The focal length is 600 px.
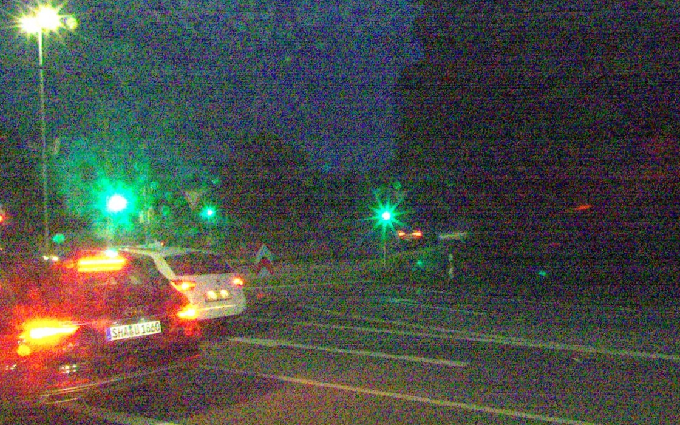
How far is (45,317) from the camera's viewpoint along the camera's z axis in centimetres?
473

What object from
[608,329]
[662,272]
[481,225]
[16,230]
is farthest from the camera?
[16,230]

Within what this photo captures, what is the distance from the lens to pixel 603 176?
56.8 ft

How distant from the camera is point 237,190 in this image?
61.0 meters

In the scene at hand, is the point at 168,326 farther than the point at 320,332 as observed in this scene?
No

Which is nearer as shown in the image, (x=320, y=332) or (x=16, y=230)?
(x=320, y=332)

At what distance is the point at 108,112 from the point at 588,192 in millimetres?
15225

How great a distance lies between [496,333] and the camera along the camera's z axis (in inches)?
375

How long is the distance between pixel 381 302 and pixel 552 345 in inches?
264

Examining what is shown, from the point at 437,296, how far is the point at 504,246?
7455mm

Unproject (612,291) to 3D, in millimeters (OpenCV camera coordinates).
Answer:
(7848, 2172, 16399)

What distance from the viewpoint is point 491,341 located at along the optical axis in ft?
28.7

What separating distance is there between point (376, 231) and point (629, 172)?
52.3m

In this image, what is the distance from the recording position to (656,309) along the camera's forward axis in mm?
13094

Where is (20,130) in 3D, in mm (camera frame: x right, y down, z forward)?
(-28286, -7006, 56753)

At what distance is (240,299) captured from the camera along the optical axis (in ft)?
32.6

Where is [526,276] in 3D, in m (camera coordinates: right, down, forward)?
(6.29, 2.07, 19.50)

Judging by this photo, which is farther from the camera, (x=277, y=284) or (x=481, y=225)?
(x=481, y=225)

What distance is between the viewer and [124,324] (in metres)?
5.10

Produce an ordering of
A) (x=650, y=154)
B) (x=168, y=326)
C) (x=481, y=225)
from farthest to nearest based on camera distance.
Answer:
(x=481, y=225) → (x=650, y=154) → (x=168, y=326)

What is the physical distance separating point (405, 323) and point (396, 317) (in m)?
1.05

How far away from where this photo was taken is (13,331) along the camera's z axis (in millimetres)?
4894

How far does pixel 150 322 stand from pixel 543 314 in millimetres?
8748
